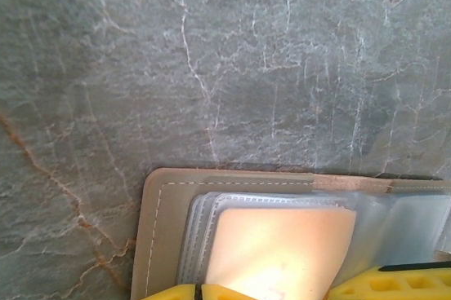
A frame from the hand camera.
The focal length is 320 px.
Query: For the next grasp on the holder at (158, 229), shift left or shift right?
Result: Left.
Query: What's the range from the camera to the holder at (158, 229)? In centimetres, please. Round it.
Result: Around 9 cm.
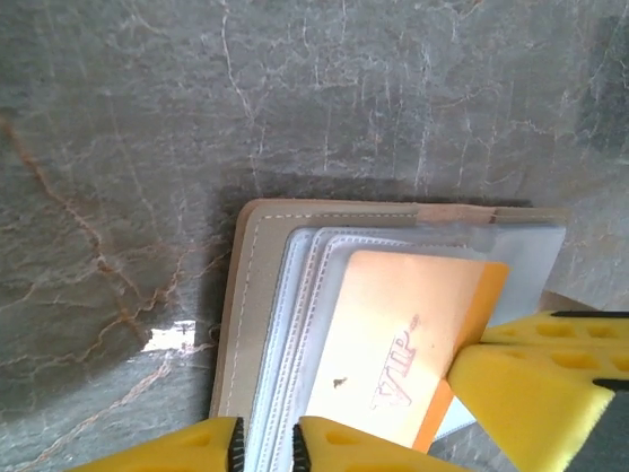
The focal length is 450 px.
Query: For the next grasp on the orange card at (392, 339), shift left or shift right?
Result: Right.
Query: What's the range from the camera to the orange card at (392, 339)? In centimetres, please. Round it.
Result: Around 13 cm.
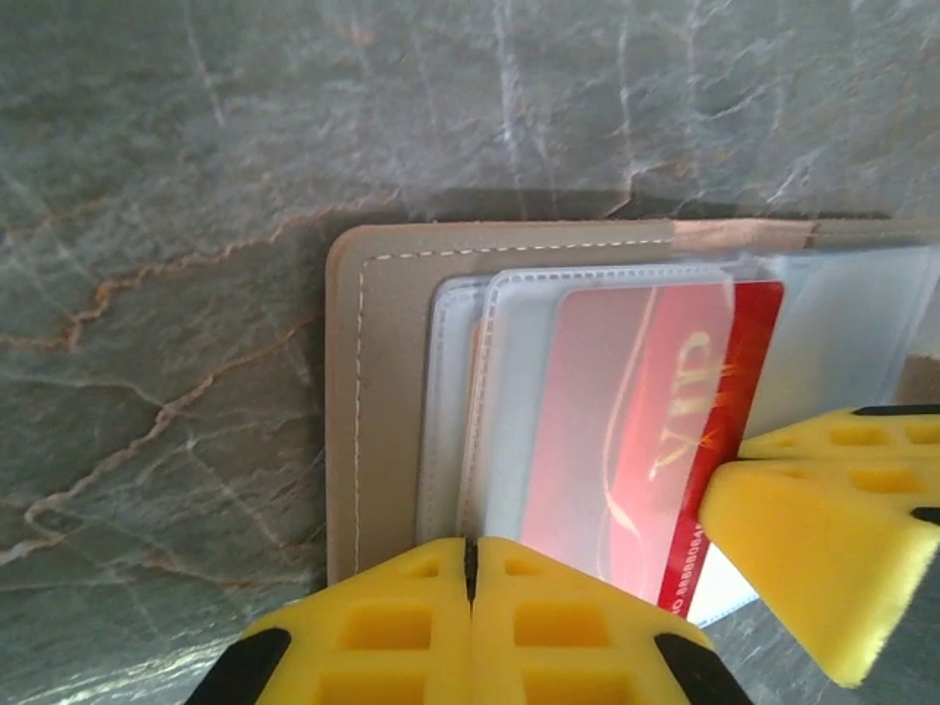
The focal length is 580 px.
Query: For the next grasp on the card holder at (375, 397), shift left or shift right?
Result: Left.
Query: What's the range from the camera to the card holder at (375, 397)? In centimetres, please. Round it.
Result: Around 8 cm.
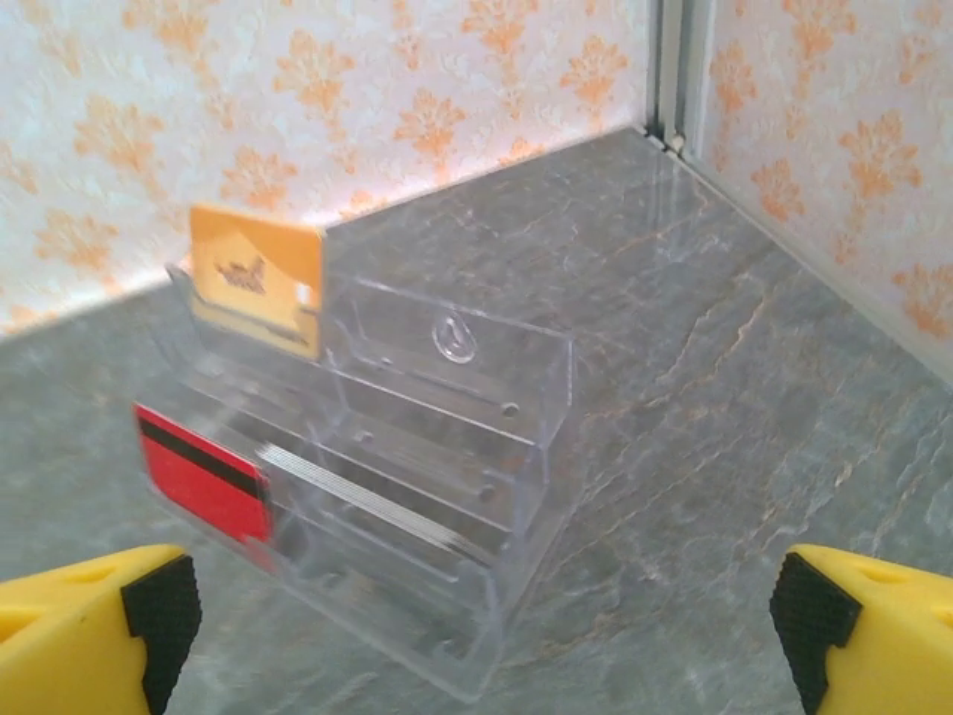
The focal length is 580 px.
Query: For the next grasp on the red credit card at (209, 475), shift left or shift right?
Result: Left.
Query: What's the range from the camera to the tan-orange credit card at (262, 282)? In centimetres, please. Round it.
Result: Around 26 cm.
